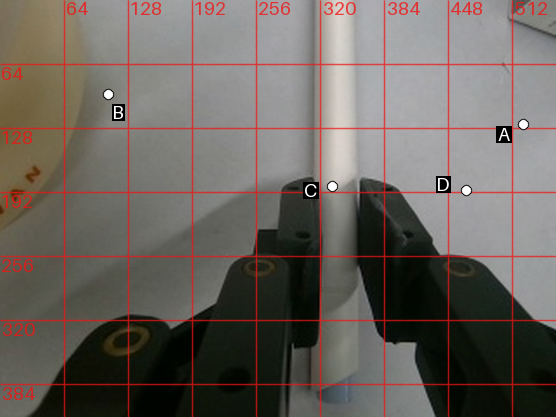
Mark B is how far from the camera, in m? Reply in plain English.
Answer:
Its depth is about 0.104 m.
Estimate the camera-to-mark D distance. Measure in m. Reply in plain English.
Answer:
It's about 0.125 m away.
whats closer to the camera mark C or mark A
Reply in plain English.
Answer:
mark C
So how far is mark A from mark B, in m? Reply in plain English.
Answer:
0.141 m
